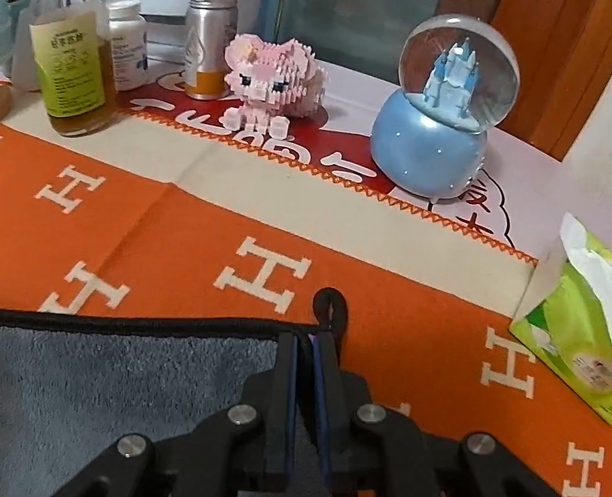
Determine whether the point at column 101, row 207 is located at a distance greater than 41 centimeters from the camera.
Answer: No.
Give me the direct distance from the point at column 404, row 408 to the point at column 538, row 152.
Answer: 44.5 centimeters.
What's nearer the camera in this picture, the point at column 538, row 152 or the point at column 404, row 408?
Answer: The point at column 404, row 408.
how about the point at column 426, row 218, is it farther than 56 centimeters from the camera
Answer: No.
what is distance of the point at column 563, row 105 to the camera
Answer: 38.1 centimeters.
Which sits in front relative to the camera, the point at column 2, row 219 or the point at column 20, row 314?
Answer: The point at column 20, row 314.
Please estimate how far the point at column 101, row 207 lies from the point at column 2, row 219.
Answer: 9.1 centimeters.
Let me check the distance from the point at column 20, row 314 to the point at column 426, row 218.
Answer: 29.4 centimeters.
